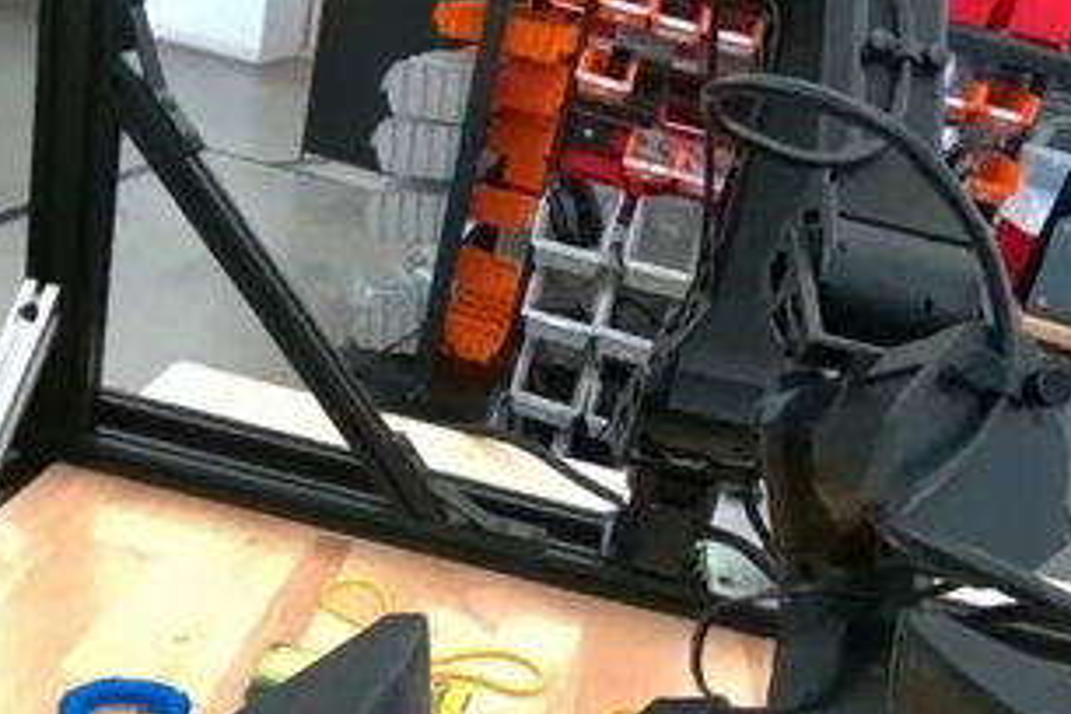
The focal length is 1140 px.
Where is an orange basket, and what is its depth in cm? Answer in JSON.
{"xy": [484, 299], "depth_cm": 262.3}
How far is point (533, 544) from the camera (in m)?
0.665
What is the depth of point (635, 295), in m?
2.312
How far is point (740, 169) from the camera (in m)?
0.570
